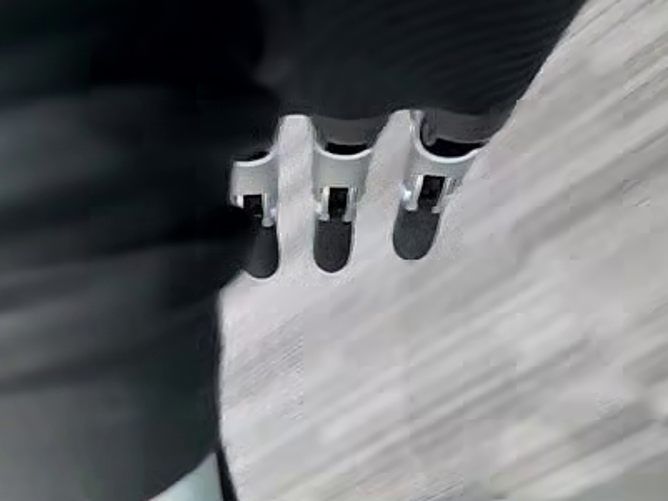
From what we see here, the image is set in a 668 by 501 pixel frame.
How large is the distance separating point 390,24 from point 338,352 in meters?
0.57

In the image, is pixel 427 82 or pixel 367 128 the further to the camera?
pixel 367 128

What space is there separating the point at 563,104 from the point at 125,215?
651 millimetres

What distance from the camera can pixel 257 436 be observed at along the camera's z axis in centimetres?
62.4

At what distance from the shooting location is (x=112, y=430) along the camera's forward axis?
61 millimetres

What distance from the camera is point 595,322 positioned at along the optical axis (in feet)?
1.78

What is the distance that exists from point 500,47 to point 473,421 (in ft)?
1.75

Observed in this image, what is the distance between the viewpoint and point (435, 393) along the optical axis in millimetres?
570

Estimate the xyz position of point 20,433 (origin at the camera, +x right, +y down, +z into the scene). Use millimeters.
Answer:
(-39, 22, 57)

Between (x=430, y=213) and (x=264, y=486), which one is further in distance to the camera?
(x=264, y=486)

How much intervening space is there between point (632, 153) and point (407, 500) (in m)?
0.45

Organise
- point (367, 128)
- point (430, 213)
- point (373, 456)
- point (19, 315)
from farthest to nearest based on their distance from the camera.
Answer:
point (373, 456), point (430, 213), point (367, 128), point (19, 315)

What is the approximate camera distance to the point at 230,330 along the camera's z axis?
2.228 feet

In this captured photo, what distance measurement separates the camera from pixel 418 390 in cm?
57.7

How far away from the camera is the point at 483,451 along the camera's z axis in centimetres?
53.8

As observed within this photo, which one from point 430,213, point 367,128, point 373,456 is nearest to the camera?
point 367,128

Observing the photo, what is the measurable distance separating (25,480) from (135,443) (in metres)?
0.01

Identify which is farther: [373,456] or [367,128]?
[373,456]

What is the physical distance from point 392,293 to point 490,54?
545 millimetres

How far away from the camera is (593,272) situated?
21.92 inches

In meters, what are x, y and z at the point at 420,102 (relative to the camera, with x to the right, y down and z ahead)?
(0.015, -0.025, 0.091)

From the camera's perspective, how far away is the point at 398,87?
8.4 cm

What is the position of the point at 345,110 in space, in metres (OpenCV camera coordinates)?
(0.002, -0.023, 0.087)
